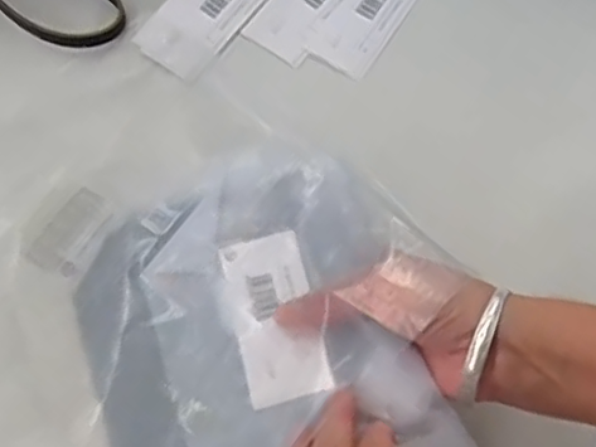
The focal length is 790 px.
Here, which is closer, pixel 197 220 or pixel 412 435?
pixel 412 435

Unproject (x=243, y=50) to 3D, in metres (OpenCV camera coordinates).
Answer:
(-0.034, -0.108, 0.496)

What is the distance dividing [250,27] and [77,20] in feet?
0.358

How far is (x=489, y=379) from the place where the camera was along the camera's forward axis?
1.166 feet

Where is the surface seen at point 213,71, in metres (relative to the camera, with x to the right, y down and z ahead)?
(-0.051, -0.093, 0.484)

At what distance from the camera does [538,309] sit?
0.351 m

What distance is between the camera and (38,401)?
0.413 meters

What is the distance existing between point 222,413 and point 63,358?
3.83 inches

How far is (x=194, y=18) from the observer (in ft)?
1.659

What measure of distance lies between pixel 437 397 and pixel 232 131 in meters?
0.191

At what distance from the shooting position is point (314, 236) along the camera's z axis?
0.403 m

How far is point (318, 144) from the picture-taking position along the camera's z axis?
41.1 centimetres

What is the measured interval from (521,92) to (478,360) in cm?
22.3

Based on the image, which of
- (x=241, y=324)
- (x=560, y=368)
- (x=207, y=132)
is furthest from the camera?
(x=207, y=132)

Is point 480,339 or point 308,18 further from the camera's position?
point 308,18

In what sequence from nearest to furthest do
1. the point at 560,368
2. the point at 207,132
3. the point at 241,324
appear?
the point at 560,368 → the point at 241,324 → the point at 207,132

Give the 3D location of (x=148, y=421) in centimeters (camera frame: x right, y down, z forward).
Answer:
(-7.1, 9.4, 38.6)

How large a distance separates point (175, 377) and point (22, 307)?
0.353 ft

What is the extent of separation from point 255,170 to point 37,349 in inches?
5.81

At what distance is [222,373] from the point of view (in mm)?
387

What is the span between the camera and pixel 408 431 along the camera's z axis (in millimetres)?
362

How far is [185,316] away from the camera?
1.300 ft

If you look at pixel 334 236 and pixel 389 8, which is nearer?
pixel 334 236
